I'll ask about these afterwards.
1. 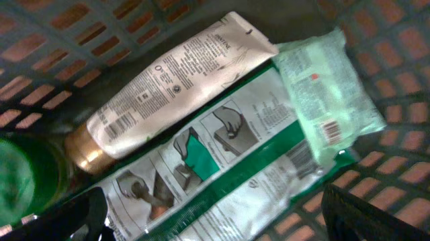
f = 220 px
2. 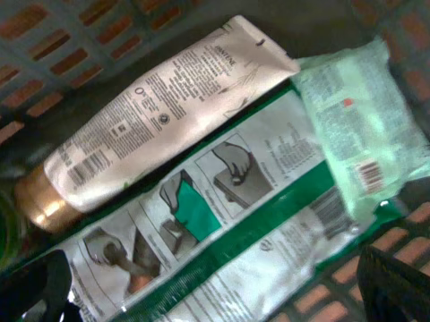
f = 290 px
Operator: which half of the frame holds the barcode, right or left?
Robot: left
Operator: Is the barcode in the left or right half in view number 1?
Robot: left
